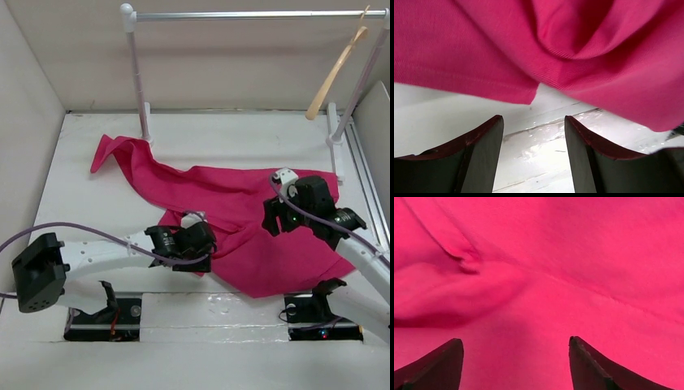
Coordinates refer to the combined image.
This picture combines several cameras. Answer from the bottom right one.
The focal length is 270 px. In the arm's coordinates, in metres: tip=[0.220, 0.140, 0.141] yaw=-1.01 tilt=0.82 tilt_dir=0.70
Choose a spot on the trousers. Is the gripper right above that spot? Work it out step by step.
Trousers: at (531, 245)
Where the gripper would land: (535, 322)
Offset right in the picture ≈ -0.003 m
Offset up in the picture ≈ 0.069 m
Picture right, in the arm's axes = (cos(yaw), sin(yaw)) = (cos(-1.01), sin(-1.01)) = (0.532, -0.847)
Picture up, in the arm's axes = (-sin(yaw), cos(yaw)) = (0.847, 0.532)
Move = offset right × picture right + offset up × picture up = -0.003 × (0.532, -0.847) + 0.069 × (0.847, 0.532) = (0.057, 0.039) m
Target = tip + move = (0.220, 0.140) + (0.057, 0.039) = (0.277, 0.179) m
Length of the move = √(0.057² + 0.039²) = 0.069 m
Lined up (within 0.02 m)? 0.069 ≥ 0.02, so no
